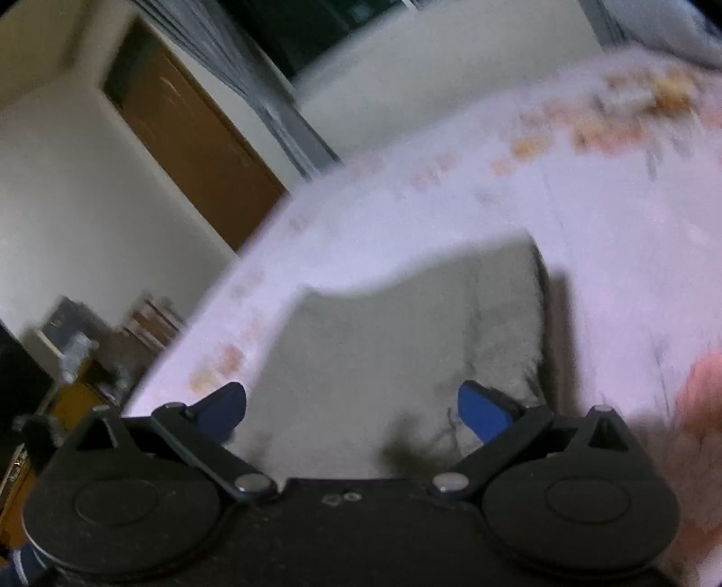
Of the spot at pixel [109, 138] and the spot at pixel [458, 62], the camera is closer to the spot at pixel [458, 62].
Between the spot at pixel [347, 171] and the spot at pixel [127, 379], the one that lies farther from the camera is the spot at pixel [127, 379].
The nearer to the camera, of the spot at pixel [152, 81] and the spot at pixel [441, 30], is the spot at pixel [441, 30].
Measured point to point, the spot at pixel [441, 30] and the spot at pixel [127, 379] are 238 centimeters apart.
The distance between the lens and the spot at pixel [278, 216] is 116 centimeters.
As the crow flies, the spot at pixel [347, 171] to the spot at pixel [109, 138] is 218 centimeters.
